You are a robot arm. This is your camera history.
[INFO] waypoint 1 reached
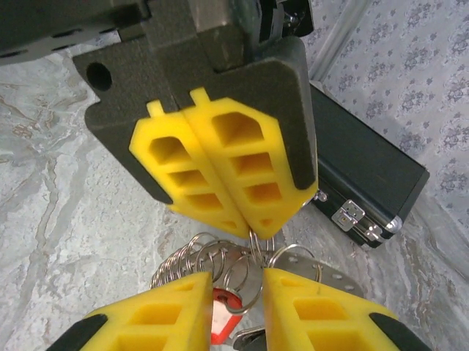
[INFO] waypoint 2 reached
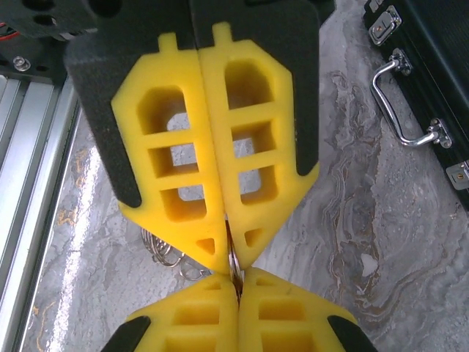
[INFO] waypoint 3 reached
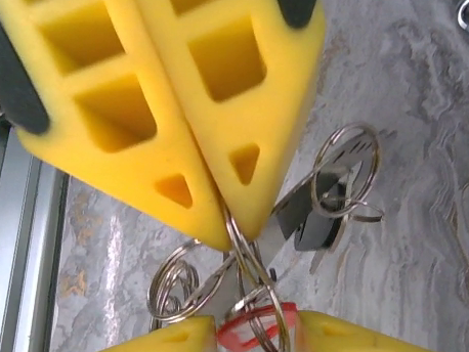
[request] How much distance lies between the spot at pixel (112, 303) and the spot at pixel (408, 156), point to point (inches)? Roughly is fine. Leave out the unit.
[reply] 9
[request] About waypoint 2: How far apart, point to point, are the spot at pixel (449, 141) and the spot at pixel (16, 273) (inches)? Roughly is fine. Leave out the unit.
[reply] 17
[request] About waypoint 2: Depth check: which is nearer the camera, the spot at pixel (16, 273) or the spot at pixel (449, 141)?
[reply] spot at pixel (16, 273)
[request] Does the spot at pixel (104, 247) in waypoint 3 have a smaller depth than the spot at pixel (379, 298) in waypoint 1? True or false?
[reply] True.
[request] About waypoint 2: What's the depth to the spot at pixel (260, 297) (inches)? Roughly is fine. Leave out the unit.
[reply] 3
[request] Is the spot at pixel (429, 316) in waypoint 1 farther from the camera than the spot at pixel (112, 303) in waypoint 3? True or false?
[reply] True.
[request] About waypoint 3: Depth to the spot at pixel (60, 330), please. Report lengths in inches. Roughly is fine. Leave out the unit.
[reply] 10
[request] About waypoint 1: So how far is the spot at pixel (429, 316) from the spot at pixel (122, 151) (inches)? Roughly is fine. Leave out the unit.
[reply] 16
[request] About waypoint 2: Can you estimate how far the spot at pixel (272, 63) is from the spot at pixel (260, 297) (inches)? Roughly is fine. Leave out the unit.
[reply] 2
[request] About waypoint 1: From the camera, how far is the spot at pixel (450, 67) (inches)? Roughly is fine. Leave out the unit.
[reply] 21
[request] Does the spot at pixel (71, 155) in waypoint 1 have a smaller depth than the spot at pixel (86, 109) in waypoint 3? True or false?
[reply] False.
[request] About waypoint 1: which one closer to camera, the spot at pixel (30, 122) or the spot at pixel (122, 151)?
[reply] spot at pixel (122, 151)
